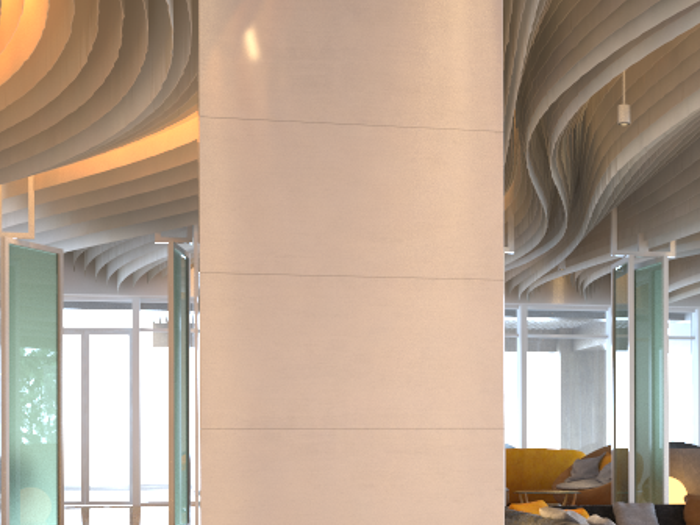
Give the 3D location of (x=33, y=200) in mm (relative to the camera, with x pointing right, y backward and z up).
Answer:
(-3376, -15675, 627)

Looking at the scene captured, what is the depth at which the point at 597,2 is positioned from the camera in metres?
8.22

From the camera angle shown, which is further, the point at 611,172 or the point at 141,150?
the point at 141,150

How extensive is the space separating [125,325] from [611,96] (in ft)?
43.4

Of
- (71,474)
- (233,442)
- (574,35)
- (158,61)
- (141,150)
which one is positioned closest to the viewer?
(233,442)

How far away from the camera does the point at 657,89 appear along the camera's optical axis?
33.2 ft

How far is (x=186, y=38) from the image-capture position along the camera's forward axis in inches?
360

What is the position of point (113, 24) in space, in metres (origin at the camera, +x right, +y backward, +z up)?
(-1.52, -9.57, 1.53)

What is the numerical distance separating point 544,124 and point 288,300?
6.09 meters

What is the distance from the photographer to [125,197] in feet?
50.7

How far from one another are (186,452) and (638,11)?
9.74 m

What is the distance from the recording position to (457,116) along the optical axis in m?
5.91

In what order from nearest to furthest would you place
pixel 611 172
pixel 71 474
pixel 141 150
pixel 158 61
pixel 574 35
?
pixel 574 35 → pixel 158 61 → pixel 611 172 → pixel 141 150 → pixel 71 474

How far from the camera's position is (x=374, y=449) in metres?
5.69

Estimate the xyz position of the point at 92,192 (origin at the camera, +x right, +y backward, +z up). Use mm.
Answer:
(-2732, -15566, 714)

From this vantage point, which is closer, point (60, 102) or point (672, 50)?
point (672, 50)

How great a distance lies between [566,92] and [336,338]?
4.77m

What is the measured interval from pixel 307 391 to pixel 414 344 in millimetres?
486

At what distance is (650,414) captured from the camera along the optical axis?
16.4 meters

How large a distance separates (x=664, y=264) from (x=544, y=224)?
184 centimetres

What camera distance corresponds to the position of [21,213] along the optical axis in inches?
665

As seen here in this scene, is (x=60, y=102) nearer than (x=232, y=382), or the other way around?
(x=232, y=382)

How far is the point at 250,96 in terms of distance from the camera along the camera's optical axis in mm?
5821
